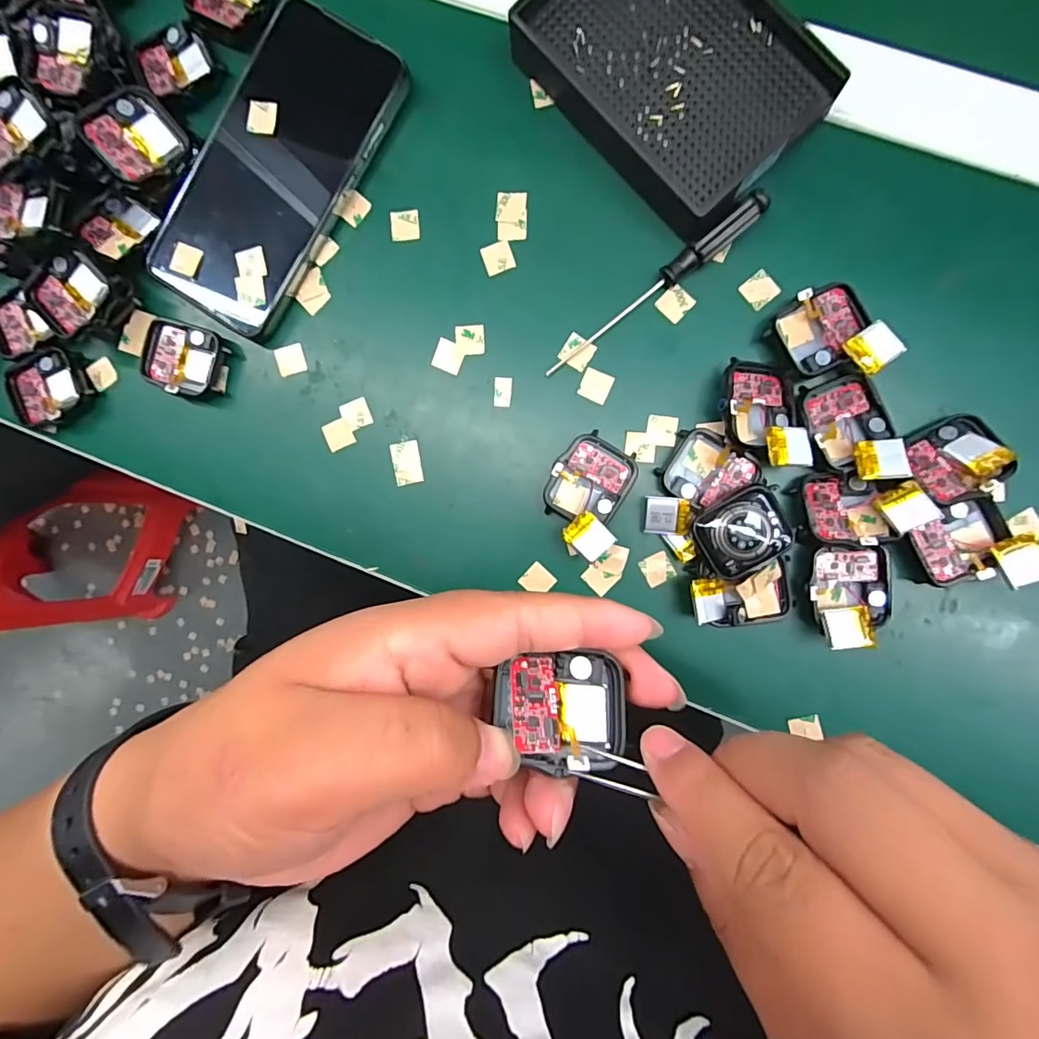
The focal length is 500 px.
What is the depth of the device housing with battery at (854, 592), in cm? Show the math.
Endpoints: (849, 547), (849, 649)
Physical size ≈ 5.0 cm
Size in pixels = 649 − 547 = 102 px
Depth = focal length × physical size ÷ size in pixels = 500 × 5.0 ÷ 102 = 24.5 cm
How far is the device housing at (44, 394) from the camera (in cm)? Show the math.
Endpoints: (10, 403), (84, 369)
Physical size ≈ 4.6 cm
Size in pixels = √((84 − 10)² + (403 − 369)²) = 81 px
Depth = focal length × physical size ÷ size in pixels = 500 × 4.6 ÷ 81 = 28.4 cm
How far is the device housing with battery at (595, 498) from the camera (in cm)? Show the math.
Endpoints: (604, 441), (570, 552)
Physical size ≈ 6.0 cm
Size in pixels = √((604 − 570)² + (552 − 441)²) = 116 px
Depth = focal length × physical size ÷ size in pixels = 500 × 6.0 ÷ 116 = 25.9 cm
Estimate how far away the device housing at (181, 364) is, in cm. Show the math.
Endpoints: (142, 352), (229, 372)
Physical size ≈ 4.9 cm
Size in pixels = √((229 − 142)² + (372 − 352)²) = 89 px
Depth = focal length × physical size ÷ size in pixels = 500 × 4.9 ÷ 89 = 27.5 cm
